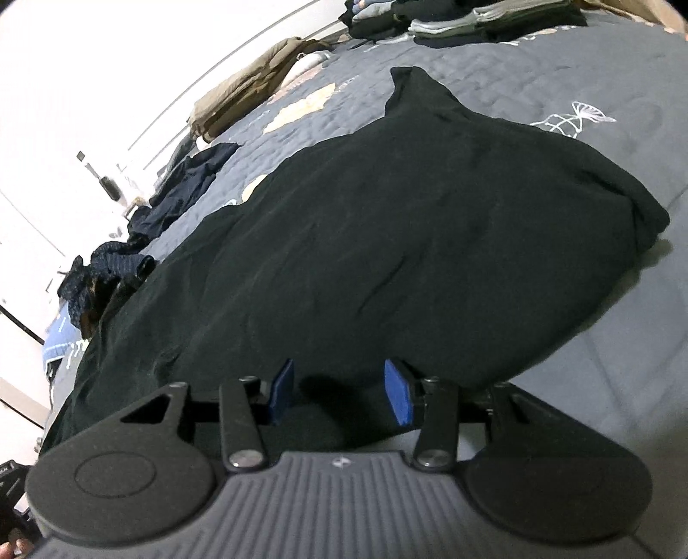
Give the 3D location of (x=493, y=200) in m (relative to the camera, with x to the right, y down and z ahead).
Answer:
(0.090, -0.053, 0.168)

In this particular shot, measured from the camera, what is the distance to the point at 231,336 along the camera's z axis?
0.681 ft

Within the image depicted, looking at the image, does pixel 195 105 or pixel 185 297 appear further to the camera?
pixel 195 105

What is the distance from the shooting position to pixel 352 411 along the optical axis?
0.142 metres

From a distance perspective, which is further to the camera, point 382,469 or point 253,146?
point 253,146

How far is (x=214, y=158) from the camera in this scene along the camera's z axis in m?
0.798

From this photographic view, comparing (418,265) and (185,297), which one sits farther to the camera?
(185,297)

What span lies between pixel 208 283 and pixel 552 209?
11.26 inches

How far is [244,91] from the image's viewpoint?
1139 millimetres

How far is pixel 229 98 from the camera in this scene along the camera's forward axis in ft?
3.729

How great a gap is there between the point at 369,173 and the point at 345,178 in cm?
2.7

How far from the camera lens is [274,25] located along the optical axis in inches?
45.95

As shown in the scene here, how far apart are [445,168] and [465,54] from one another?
347 mm

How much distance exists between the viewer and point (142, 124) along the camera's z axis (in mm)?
1389

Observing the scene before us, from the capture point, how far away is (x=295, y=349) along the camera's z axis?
0.181m

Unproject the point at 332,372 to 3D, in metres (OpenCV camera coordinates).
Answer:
(-0.004, 0.042, 0.162)

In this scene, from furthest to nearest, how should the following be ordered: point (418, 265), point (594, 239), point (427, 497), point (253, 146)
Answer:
1. point (253, 146)
2. point (418, 265)
3. point (594, 239)
4. point (427, 497)

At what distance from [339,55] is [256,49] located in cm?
50.9

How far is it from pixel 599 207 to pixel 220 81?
1743 mm

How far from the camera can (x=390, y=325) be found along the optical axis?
0.162 meters

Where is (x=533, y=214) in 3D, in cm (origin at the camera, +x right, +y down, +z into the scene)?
(10.3, -4.1, 14.6)

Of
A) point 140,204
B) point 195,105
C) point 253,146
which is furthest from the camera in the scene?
point 140,204

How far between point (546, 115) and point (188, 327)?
368 mm
